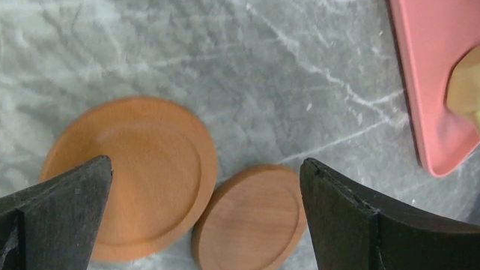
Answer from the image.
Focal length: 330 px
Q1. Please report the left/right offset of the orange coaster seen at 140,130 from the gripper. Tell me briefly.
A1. Looks like 3.2 centimetres to the left.

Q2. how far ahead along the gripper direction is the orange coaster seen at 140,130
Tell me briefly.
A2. It's 1.7 centimetres.

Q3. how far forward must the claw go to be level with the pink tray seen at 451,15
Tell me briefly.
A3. About 14.5 centimetres, forward only.

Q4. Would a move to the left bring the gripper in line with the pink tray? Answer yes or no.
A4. no

